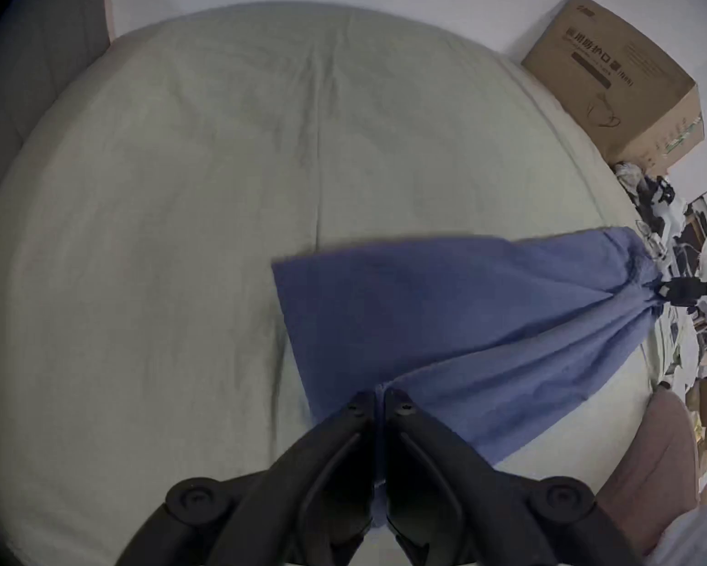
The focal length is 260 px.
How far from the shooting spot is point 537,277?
8.09 inches

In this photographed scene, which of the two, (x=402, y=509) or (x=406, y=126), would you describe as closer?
(x=402, y=509)

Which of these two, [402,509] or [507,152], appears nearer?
[402,509]

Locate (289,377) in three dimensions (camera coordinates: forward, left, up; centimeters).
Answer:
(13.6, 3.6, -5.2)

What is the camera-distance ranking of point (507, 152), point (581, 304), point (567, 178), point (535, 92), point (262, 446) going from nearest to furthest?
1. point (262, 446)
2. point (581, 304)
3. point (507, 152)
4. point (567, 178)
5. point (535, 92)

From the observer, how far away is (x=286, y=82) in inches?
9.33

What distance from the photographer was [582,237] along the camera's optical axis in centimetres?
25.3

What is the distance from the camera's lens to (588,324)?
0.205 m

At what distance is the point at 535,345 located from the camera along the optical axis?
0.595 feet

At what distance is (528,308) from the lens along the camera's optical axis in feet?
0.629

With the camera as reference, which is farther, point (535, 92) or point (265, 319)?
point (535, 92)

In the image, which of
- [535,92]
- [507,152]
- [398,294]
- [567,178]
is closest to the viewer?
[398,294]

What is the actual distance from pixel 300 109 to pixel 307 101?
1.9cm

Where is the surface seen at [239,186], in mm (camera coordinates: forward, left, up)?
(174, 86, 71)

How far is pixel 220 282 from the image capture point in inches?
5.79

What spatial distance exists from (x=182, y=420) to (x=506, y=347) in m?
0.225

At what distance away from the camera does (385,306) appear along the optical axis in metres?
0.164

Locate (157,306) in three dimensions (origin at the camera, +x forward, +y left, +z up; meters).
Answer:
(0.133, 0.122, -0.014)

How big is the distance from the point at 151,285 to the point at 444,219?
0.221 meters

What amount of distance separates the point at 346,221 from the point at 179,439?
17.6 cm

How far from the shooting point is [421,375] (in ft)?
0.511

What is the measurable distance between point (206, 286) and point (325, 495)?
0.435ft

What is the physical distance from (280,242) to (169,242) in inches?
3.11
